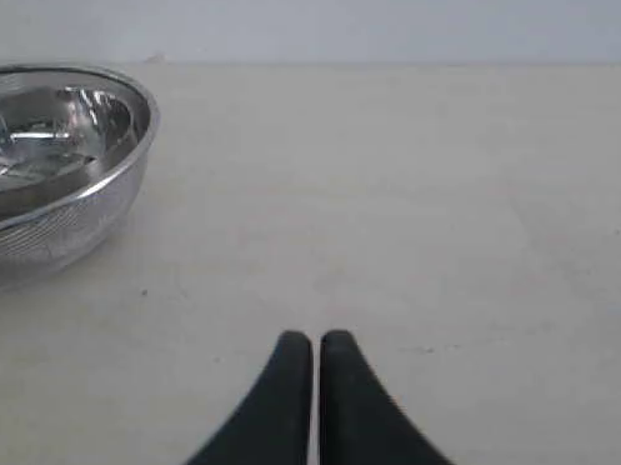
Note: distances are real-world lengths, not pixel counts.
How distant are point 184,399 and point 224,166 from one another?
22.2 centimetres

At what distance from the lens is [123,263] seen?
39.5 cm

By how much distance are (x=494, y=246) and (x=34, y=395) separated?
27.5cm

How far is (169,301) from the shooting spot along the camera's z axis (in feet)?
1.20

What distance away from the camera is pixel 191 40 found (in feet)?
2.13

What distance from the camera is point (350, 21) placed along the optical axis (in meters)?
0.62

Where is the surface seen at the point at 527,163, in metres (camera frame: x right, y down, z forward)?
(0.168, -0.054, 0.473)

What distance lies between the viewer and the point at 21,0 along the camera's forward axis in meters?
0.64

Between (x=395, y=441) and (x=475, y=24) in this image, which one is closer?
(x=395, y=441)

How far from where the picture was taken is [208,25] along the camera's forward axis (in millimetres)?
637

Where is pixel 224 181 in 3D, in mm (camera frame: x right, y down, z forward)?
(-65, -38, 466)

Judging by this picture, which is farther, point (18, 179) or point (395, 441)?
point (18, 179)

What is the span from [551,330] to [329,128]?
0.880 ft

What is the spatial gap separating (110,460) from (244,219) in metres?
0.19

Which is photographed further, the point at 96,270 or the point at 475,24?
the point at 475,24

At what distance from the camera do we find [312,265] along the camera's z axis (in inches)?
15.11

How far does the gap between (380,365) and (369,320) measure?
32mm

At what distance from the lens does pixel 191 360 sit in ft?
1.07

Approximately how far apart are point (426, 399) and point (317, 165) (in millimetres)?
229

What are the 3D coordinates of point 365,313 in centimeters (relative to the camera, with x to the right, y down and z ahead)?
(3.1, 4.6, 34.9)

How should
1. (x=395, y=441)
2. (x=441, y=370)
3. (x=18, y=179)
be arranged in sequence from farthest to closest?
(x=18, y=179) > (x=441, y=370) > (x=395, y=441)

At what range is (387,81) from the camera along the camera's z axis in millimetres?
606

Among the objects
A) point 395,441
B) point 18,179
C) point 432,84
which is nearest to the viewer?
point 395,441
